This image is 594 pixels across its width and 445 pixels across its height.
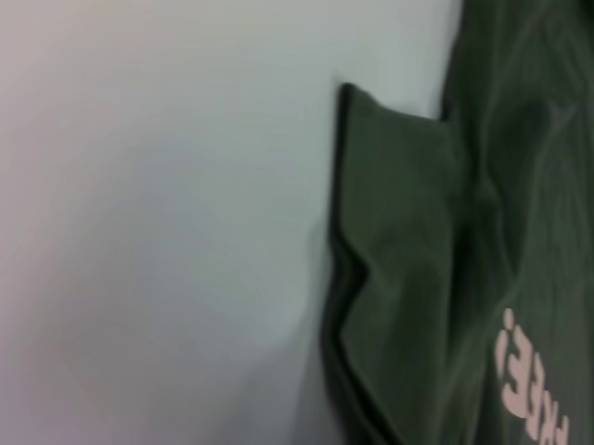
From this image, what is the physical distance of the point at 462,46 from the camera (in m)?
0.327

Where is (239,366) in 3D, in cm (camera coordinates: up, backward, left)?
(-4.0, -15.9, 1.4)

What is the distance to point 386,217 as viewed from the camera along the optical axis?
0.766 ft

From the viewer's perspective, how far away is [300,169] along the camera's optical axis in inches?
7.48

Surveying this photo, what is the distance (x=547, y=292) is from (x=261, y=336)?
0.314 meters

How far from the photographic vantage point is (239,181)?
0.166m

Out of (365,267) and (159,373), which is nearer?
(159,373)

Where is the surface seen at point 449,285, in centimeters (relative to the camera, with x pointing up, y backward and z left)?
(-2.5, -24.0, -6.7)

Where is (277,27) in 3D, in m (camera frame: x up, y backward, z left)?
(0.066, -0.187, 0.004)

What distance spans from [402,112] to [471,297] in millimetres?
91

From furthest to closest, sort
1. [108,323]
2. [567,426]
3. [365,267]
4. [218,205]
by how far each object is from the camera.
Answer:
[567,426] → [365,267] → [218,205] → [108,323]

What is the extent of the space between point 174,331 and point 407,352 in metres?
0.108

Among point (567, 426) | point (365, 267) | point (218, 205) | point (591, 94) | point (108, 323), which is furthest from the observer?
point (591, 94)

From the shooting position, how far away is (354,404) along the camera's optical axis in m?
0.203

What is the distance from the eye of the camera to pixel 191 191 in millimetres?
150

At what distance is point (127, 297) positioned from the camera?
0.132 m

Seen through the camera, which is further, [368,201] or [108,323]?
[368,201]

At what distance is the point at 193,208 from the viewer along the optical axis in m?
0.150

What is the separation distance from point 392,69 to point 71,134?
0.167 meters

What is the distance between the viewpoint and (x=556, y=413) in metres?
0.408

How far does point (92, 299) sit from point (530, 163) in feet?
0.894

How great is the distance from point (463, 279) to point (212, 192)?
6.14 inches
